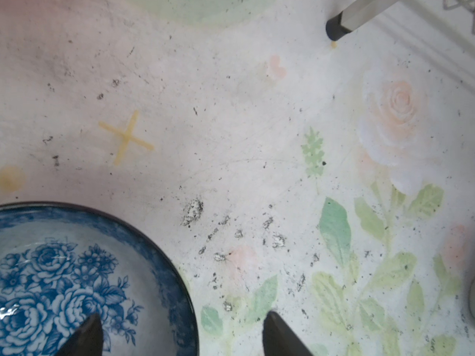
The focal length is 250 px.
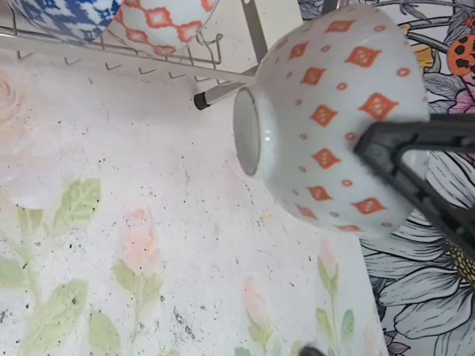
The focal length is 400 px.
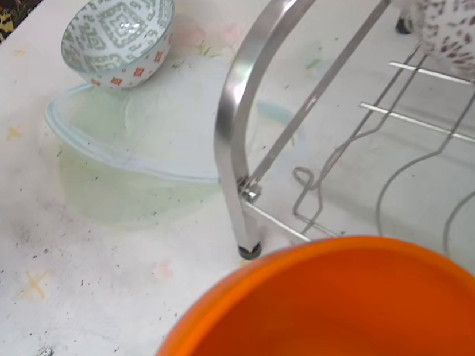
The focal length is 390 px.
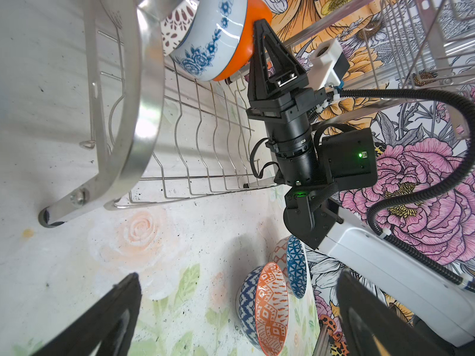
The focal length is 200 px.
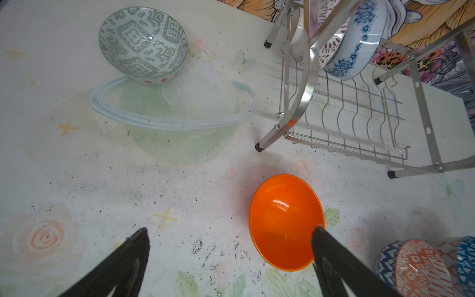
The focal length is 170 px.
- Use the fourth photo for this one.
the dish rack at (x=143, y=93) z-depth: 74 millimetres
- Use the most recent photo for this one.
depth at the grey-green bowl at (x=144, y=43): 284 millimetres
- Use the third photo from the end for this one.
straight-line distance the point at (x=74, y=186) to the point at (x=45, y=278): 87 millimetres
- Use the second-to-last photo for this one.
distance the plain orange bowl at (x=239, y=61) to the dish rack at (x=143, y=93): 184 millimetres
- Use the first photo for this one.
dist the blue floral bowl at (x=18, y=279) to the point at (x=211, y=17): 180 millimetres
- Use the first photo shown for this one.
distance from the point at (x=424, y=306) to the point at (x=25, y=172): 345 millimetres
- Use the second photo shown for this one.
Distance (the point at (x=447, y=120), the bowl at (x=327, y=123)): 41 millimetres
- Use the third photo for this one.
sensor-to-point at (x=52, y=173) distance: 356 millimetres
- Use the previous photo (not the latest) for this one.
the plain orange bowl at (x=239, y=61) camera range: 227 millimetres
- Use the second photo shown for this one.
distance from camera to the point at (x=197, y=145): 411 millimetres
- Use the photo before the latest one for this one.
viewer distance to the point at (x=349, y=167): 255 millimetres
